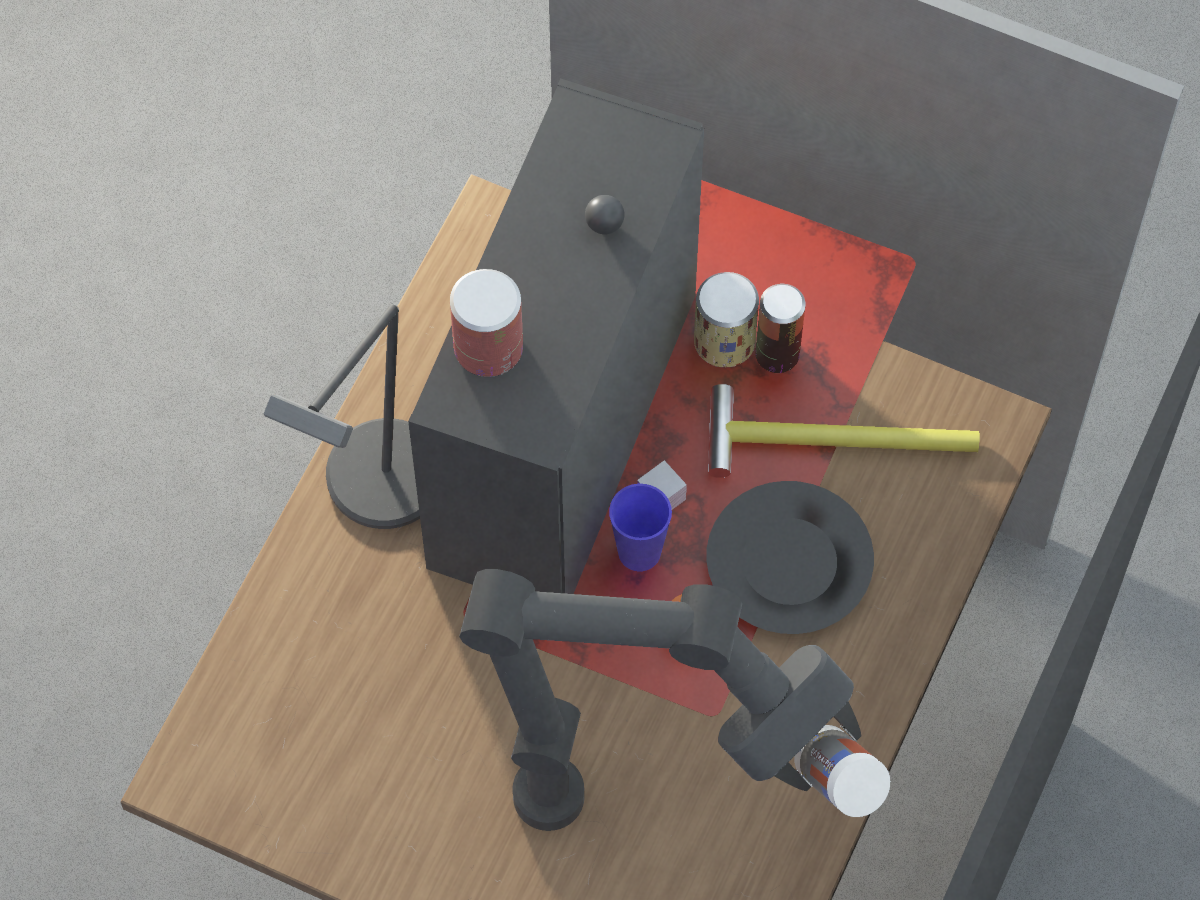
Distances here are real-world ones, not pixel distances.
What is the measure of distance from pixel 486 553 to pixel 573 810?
306 millimetres

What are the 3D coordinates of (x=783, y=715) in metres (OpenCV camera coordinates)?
(0.185, 0.268, 3.285)

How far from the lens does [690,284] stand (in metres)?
3.87

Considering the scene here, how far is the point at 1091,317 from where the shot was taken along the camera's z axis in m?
4.15

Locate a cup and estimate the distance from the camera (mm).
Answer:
[640, 525], 3776 mm

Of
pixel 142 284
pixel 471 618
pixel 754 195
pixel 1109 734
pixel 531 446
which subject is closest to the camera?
pixel 471 618

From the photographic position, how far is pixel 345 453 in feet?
12.54

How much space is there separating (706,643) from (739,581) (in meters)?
0.55

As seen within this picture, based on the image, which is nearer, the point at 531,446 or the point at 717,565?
the point at 531,446

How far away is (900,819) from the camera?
180.84 inches

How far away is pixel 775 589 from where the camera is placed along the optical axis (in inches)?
148.06

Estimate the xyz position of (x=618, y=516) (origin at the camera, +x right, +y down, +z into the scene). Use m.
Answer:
(0.021, 0.076, 3.729)

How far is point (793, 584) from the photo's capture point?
148.17 inches

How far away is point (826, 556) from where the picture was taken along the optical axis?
377.9cm

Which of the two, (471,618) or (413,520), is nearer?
(471,618)

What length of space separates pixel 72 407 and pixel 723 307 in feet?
4.70

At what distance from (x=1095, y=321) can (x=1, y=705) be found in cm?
166.7

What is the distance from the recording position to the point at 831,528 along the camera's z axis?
379.1cm
